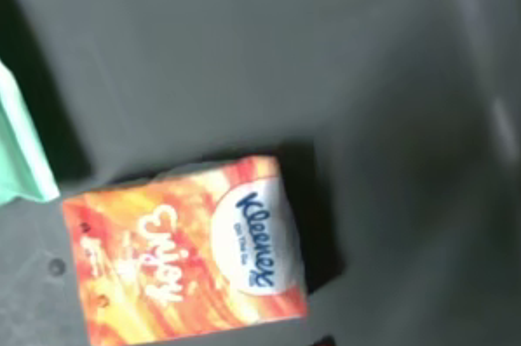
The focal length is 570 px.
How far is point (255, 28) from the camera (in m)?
0.189
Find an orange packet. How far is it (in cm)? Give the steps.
Location: (185, 240)
Edges: (77, 274), (296, 232)
Size in the image = sqrt((296 - 77)^2 + (274 - 232)^2) = 223 px
Physical size: about 7.3 cm
Distance from the camera = focal length * physical size / size in the image = 570 * 7.3 / 223 = 18.7 cm
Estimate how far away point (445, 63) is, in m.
0.182
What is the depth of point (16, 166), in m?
0.193
